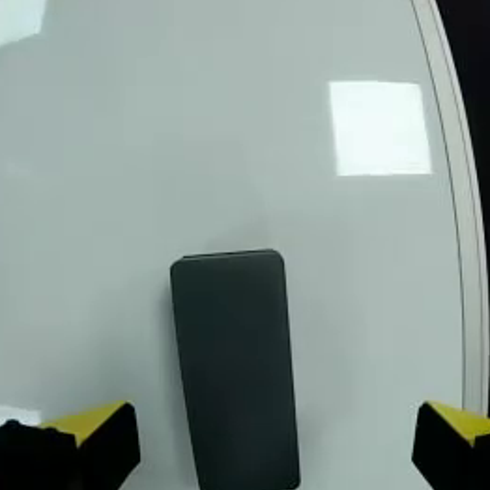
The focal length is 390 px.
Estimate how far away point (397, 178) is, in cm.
19.8
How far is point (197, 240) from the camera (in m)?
0.196
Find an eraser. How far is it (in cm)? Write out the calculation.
Pixel: (236, 373)
Edges: (183, 377), (293, 369)
Size in the image = √((293 - 183)² + (377 - 369)²) = 110 px
Real size ≈ 4.6 cm
Distance = focal length × real size / size in the image = 390 × 4.6 / 110 = 16.3 cm
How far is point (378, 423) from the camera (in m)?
0.198
